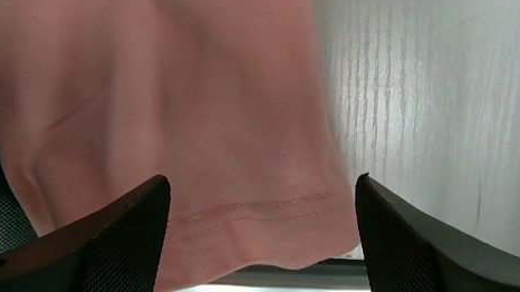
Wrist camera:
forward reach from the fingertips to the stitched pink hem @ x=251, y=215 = 1.3 cm.
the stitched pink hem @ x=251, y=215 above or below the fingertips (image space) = Below.
